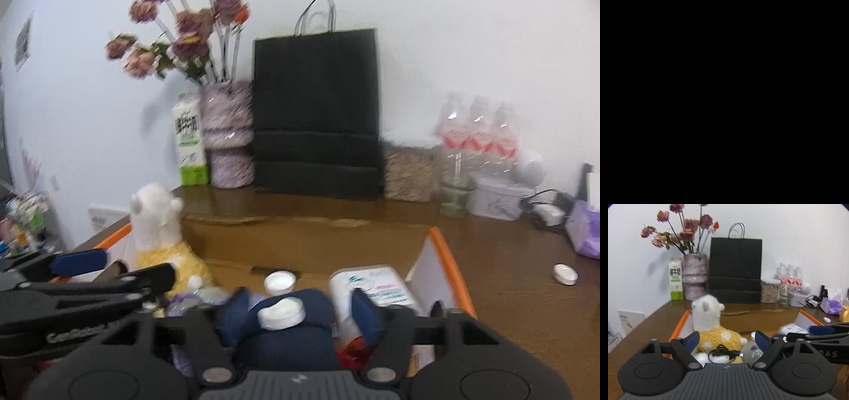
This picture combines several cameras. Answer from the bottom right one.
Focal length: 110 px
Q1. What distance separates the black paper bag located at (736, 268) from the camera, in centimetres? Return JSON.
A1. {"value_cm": 51.7}

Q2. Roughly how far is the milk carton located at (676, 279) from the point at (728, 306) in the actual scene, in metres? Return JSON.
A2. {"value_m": 0.314}

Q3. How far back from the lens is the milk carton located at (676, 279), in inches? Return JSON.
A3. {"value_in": 21.5}

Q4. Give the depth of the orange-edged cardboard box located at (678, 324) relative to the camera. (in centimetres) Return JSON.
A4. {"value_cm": 20.1}

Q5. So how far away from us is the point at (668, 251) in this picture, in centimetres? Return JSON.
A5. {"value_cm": 58.2}

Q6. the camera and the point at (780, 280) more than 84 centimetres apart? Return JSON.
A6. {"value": false}

